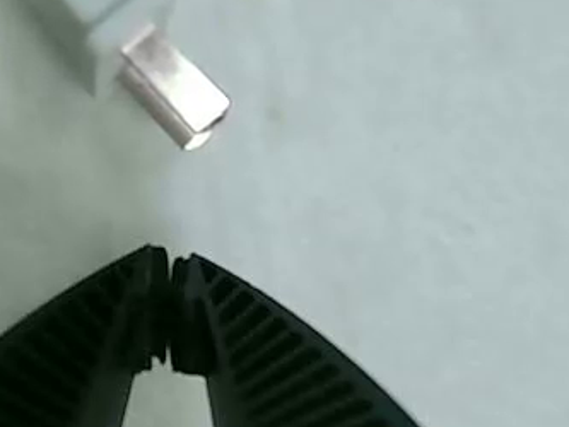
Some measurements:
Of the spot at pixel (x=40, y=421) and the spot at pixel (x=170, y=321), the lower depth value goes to the spot at pixel (x=40, y=421).
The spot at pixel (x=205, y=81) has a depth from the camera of 4 inches.
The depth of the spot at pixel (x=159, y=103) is 4 inches.
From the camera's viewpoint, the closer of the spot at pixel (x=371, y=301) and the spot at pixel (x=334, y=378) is the spot at pixel (x=334, y=378).
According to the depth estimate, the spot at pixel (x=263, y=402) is 4 inches from the camera.
